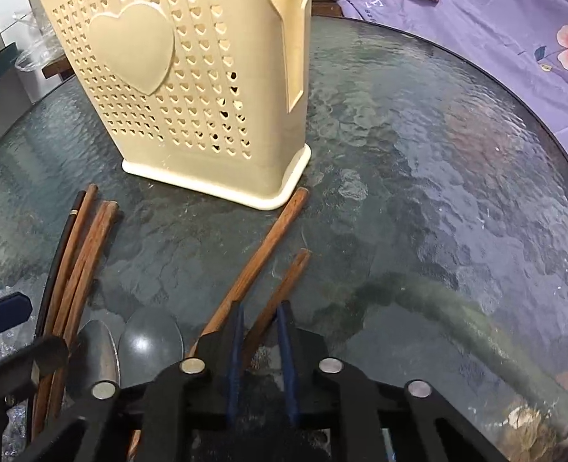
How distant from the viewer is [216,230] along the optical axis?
16.2 centimetres

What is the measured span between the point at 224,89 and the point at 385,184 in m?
0.117

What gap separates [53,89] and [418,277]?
59.7cm

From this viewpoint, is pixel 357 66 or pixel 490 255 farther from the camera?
pixel 357 66

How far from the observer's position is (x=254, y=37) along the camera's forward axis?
0.088 metres

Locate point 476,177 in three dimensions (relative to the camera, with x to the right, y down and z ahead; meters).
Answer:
(0.145, -0.039, 0.183)

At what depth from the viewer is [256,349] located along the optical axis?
12.3cm

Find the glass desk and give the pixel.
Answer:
(449, 163)

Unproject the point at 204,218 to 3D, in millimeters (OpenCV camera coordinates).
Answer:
(-46, -7, 168)

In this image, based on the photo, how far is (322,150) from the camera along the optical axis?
20.0 centimetres

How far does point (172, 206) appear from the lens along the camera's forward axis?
0.174 m

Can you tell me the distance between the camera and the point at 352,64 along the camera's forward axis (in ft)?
0.961

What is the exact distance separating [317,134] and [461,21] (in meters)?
0.550

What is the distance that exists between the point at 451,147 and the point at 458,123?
0.153 feet

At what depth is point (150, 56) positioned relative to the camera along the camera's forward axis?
10.3 centimetres

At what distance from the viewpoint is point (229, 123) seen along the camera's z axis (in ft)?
0.416

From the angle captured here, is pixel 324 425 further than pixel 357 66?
No

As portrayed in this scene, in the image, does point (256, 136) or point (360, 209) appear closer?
point (256, 136)
